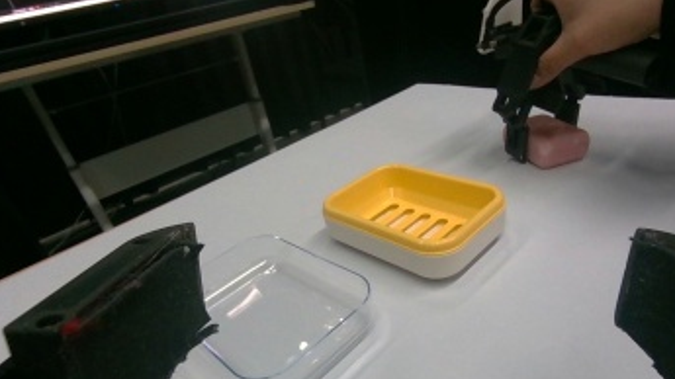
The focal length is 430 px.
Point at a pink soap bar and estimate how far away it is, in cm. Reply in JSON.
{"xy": [558, 141], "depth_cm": 40.0}
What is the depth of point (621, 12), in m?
0.315
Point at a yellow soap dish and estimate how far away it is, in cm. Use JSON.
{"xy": [417, 215], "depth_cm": 35.9}
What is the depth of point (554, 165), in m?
0.411
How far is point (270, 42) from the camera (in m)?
2.081
